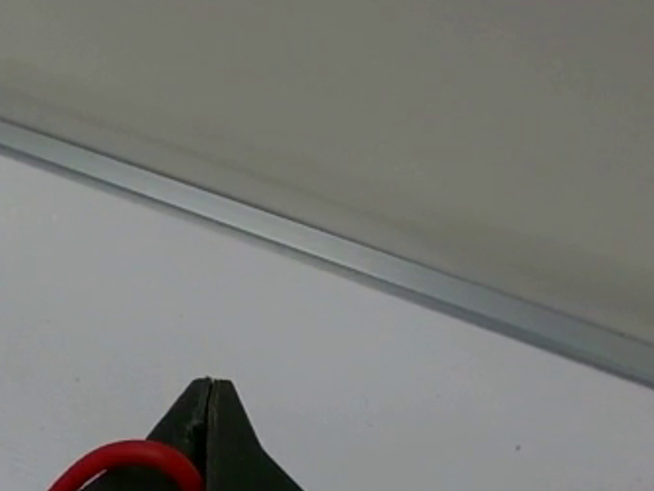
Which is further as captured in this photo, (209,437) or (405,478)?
(405,478)

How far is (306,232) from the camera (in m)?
0.555

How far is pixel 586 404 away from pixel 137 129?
0.354 meters

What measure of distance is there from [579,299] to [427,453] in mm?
144

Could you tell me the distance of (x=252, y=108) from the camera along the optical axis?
18.90 inches

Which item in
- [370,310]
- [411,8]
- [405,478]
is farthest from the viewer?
[370,310]

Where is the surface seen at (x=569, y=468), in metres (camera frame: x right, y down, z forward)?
(0.144, 0.134, 0.465)

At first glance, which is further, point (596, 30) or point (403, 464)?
point (403, 464)

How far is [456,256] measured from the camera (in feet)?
1.721

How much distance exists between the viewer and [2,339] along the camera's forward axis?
495 mm

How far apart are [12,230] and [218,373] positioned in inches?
7.67

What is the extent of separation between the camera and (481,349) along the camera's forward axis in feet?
1.659

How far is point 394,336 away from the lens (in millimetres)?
508

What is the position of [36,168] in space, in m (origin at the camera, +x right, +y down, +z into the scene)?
(-0.226, -0.060, 0.577)

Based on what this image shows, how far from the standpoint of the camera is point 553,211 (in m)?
0.451

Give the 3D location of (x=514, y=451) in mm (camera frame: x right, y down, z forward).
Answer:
(113, 125, 469)

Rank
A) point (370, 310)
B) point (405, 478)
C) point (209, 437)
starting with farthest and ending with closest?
1. point (370, 310)
2. point (405, 478)
3. point (209, 437)

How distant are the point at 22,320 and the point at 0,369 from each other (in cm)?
3.7

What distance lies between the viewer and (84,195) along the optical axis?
1.848 feet

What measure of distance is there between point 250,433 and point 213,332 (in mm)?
399

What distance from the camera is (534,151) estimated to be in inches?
16.41

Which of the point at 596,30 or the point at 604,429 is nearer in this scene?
the point at 596,30

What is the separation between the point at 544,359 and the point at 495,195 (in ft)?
0.388
